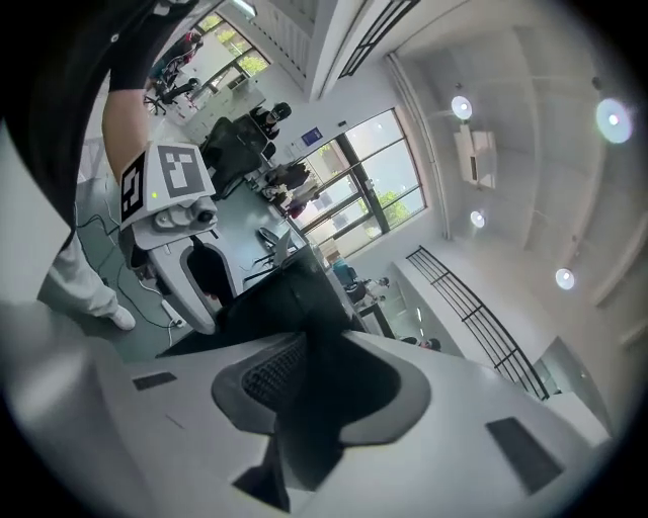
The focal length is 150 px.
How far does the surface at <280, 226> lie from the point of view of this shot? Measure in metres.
The depth is 4.012 m.
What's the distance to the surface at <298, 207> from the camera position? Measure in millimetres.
Around 4131 mm.
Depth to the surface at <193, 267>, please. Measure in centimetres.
It's about 16.5 cm away.
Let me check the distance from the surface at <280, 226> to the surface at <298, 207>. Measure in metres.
My estimate is 0.708 m.
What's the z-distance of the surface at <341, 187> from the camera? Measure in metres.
Looks like 4.432 m.
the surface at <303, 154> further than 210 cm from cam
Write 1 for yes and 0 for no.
1
